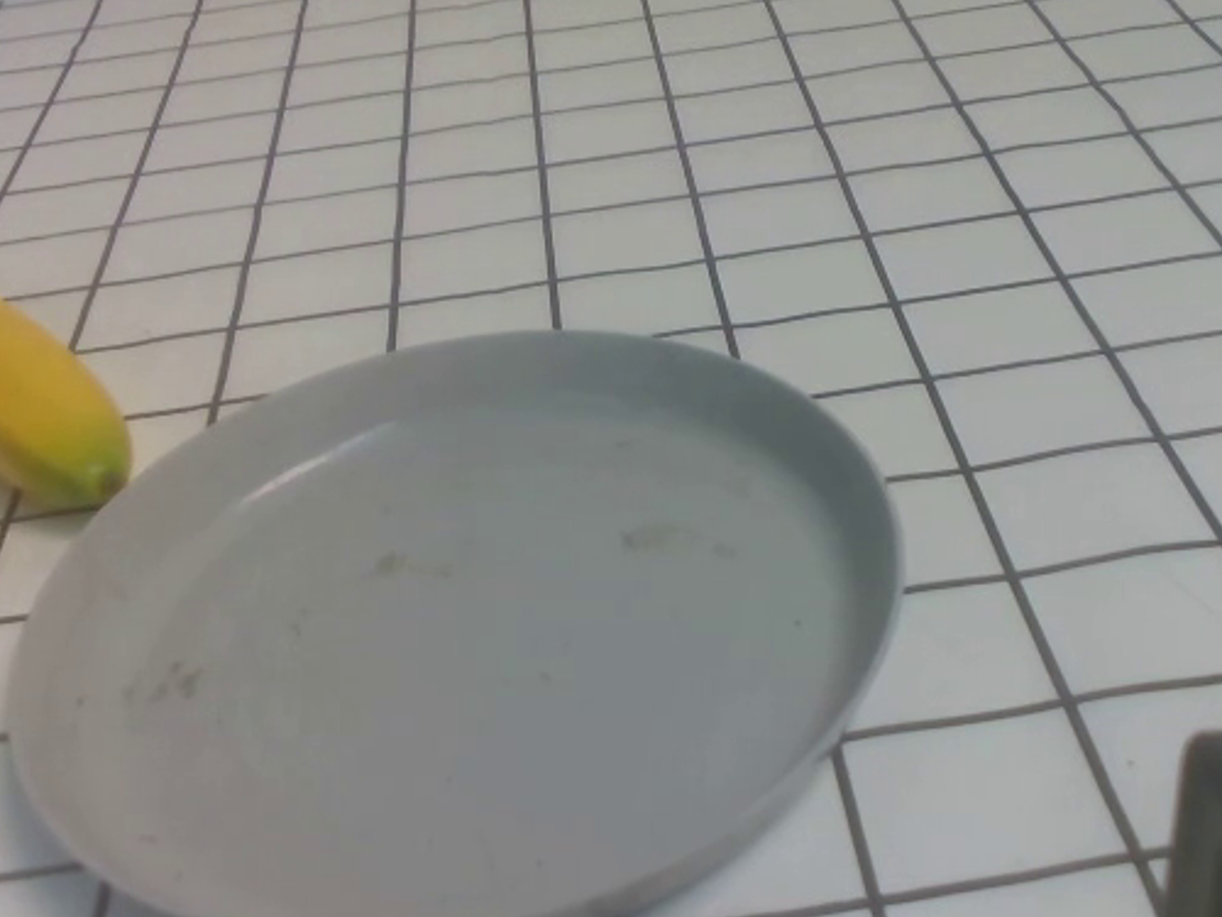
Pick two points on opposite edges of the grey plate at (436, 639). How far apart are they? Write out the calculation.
Real span ≈ 18.9 cm
Edge pixels: (11, 740), (900, 562)
Span in pixels = √((900 - 11)² + (740 - 562)²) = 907 px
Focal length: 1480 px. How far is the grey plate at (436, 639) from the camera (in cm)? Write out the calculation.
Distance from the camera = focal length × real span / span in pixels = 1480 × 18.9 / 907 = 30.8 cm
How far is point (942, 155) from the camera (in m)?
0.50
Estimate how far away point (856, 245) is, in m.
0.46
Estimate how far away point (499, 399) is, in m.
0.40
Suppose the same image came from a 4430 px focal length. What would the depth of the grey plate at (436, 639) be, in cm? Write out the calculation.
Distance from the camera = focal length × real span / span in pixels = 4430 × 18.9 / 907 = 92.3 cm
